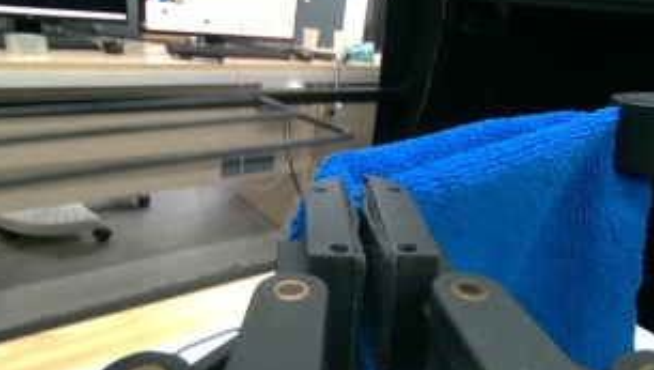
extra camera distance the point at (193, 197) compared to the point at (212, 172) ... 0.6 m
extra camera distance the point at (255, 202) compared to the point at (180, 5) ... 0.5 m
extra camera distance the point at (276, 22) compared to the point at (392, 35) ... 0.4 m
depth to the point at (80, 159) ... 1.3 m
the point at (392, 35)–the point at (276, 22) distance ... 0.6 m
